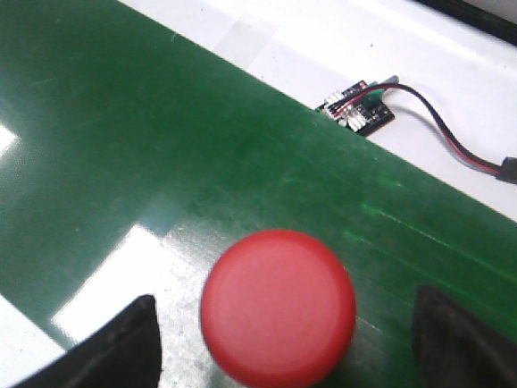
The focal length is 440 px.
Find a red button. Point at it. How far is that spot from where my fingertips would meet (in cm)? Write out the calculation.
Where the fingertips would meet: pixel (294, 325), depth ≈ 11.7 cm
Red button: pixel (279, 303), depth ≈ 11.0 cm
Forward = object depth - fingertip depth = 11.0 - 11.7 = -0.7 cm
Right of the fingertips ≈ -0.4 cm
Down from the fingertips ≈ -0.7 cm
Straight-line distance = √(forward² + right² + down²) = √((-0.7)² + (-0.4)² + (-0.7)²) = 1.1 cm
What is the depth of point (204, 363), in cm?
17.1
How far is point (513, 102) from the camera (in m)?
0.29
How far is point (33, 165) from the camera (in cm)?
20.7
